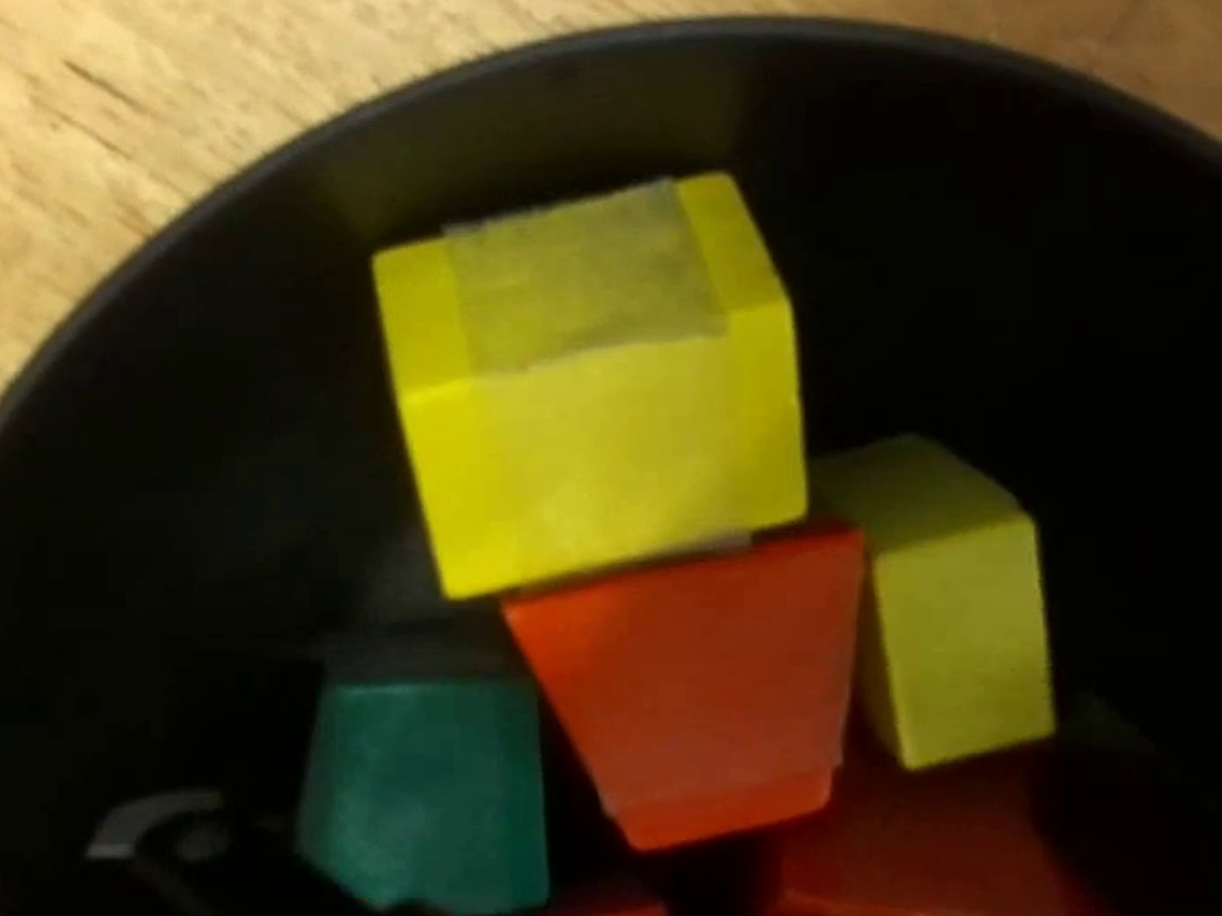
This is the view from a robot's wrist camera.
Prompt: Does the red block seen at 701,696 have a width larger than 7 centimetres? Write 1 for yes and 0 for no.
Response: 0

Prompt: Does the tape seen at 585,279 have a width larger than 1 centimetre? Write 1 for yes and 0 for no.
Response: 1

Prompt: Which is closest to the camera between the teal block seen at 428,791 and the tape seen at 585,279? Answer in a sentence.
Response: Of the two, the teal block seen at 428,791 and the tape seen at 585,279, the one nearest the camera is the tape.

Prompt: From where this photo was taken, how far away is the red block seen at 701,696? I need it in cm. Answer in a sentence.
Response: The red block seen at 701,696 is at a depth of 14.7 centimetres.

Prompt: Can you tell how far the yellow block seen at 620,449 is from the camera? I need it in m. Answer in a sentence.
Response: The z-distance from the camera to the yellow block seen at 620,449 is 0.131 metres.

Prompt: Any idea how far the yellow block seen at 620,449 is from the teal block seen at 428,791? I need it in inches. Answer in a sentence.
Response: In the real scene, the yellow block seen at 620,449 and the teal block seen at 428,791 are separated by 2.0 inches, point to point.

